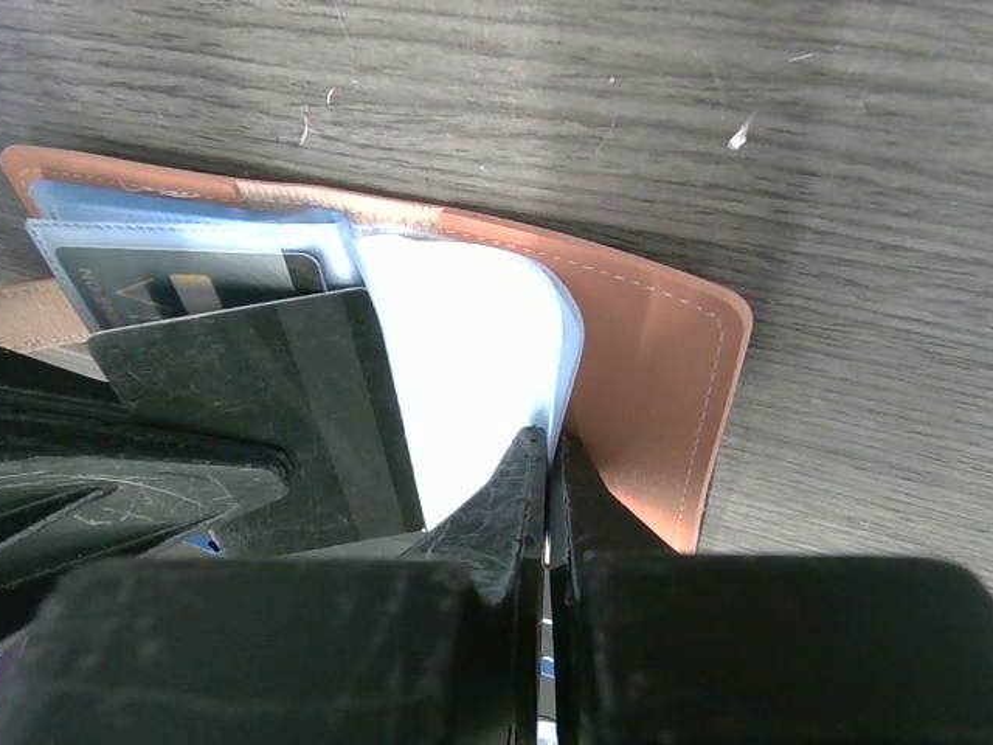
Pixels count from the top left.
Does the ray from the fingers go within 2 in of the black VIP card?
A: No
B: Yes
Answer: A
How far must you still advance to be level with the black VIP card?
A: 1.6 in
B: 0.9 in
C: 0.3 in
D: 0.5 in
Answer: B
